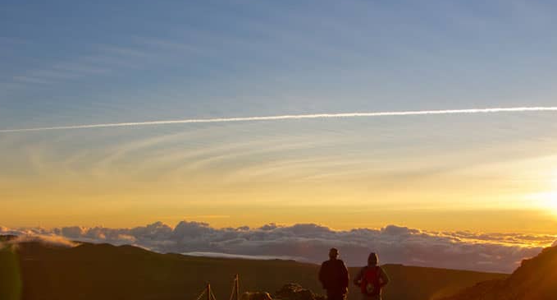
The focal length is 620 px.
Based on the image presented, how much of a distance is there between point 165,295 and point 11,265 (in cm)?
3041

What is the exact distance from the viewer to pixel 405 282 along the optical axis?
5119 centimetres

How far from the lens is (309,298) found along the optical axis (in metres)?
23.7

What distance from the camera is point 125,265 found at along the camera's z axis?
64.4 metres

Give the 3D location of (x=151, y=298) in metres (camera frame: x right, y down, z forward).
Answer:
(-8.26, 9.65, 39.42)

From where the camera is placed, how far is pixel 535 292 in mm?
15147

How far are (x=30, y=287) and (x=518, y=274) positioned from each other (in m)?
41.5

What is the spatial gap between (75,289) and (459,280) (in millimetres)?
31367

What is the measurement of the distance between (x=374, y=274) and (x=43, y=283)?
146 feet

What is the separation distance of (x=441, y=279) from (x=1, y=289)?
36443mm

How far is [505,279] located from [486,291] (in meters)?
0.76

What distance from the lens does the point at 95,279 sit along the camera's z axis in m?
54.0

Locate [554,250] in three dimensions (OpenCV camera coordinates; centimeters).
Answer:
(872, 320, 1981)

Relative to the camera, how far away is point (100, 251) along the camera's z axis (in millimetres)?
76118

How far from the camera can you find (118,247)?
78.4 m

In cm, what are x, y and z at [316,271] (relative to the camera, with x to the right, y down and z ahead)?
(390, 1267, 6393)

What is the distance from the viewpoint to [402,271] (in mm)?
57841

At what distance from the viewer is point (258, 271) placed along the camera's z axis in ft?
202
